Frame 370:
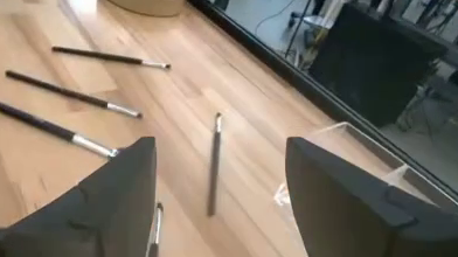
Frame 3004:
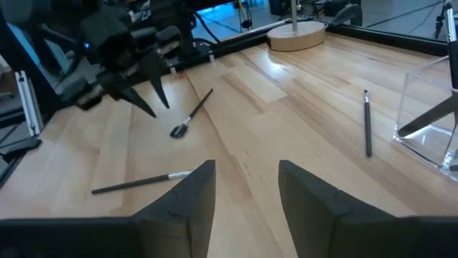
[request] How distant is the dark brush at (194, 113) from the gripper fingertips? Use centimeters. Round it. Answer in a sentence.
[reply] Right now, the dark brush at (194, 113) is 31 centimetres from the gripper tips.
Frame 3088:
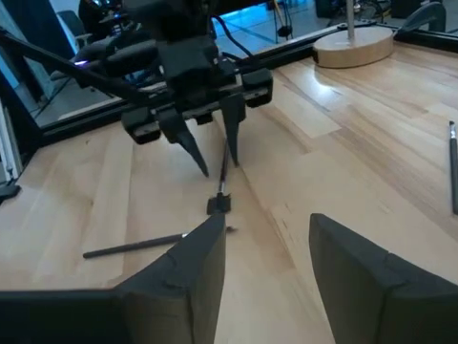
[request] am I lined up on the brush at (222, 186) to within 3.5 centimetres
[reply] no
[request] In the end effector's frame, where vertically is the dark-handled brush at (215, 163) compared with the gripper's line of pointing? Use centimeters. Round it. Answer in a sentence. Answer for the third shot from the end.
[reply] Relative to where the jaws point in the wrist view, the dark-handled brush at (215, 163) is 14 centimetres down.
